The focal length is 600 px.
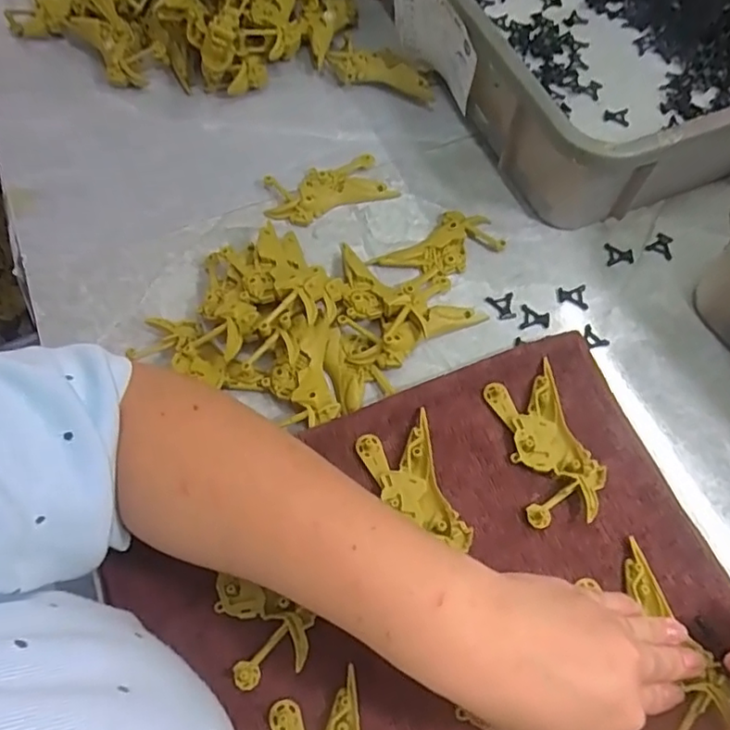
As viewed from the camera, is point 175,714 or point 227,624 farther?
point 227,624

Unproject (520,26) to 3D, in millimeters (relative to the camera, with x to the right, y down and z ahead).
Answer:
(151, -329, 580)

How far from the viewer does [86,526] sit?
0.912ft

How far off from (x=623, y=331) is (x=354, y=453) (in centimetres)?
22.1

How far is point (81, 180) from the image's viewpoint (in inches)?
20.45

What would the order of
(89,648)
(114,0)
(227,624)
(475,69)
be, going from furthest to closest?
(114,0)
(475,69)
(227,624)
(89,648)

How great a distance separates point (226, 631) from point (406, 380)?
195 millimetres

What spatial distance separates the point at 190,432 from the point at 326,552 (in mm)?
85

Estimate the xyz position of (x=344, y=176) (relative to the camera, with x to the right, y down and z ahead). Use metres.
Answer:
(-0.017, -0.156, 0.493)

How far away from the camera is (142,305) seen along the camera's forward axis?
450 mm

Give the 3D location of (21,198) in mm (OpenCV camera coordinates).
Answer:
(-288, -140, 501)

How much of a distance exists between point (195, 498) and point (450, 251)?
27.6cm

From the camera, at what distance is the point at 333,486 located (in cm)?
28.3

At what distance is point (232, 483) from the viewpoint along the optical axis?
276 mm

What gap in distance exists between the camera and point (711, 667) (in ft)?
1.075

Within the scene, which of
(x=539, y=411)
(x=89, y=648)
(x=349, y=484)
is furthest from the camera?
(x=539, y=411)

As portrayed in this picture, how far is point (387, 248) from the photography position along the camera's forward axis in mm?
474

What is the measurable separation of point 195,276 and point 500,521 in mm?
283

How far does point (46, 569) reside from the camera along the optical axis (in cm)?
27.9

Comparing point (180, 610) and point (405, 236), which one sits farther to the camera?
point (405, 236)

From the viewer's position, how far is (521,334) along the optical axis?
43.6 centimetres

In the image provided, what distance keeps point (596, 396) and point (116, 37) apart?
536 mm
